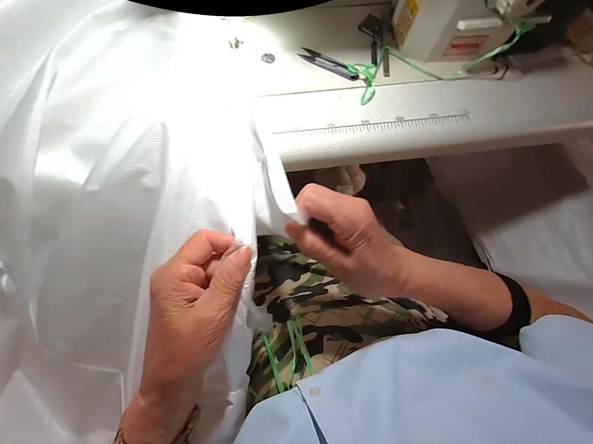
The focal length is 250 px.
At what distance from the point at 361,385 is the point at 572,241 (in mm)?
541

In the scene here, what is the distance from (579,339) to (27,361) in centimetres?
65.6

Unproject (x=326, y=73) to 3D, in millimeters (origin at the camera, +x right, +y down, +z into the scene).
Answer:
(45, -222, 372)

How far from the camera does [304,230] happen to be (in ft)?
0.69

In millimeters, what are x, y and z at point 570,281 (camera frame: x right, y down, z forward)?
(511, 111, 464)

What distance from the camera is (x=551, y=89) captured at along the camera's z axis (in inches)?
14.16

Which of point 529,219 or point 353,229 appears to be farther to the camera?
point 529,219

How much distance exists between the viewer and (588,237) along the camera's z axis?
0.45 m

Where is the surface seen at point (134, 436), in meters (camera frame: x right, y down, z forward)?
(-0.107, 0.142, 0.165)

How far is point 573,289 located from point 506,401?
1.568ft

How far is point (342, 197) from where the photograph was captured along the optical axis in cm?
21.3

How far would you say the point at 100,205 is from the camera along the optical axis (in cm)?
29.1

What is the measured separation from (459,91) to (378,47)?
0.14m

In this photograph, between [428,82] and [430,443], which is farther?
[428,82]

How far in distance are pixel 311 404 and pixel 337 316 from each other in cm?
13.3

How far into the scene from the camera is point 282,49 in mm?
383

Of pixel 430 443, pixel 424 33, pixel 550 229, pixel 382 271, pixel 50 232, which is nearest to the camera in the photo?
pixel 430 443

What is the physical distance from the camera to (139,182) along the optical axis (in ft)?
0.94

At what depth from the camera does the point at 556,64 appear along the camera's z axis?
14.39 inches

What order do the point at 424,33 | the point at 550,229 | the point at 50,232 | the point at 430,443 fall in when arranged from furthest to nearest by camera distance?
the point at 550,229 > the point at 424,33 > the point at 50,232 > the point at 430,443

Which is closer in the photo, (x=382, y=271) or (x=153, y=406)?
(x=153, y=406)

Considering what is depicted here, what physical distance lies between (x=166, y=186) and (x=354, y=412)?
267mm

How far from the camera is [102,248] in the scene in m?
0.31
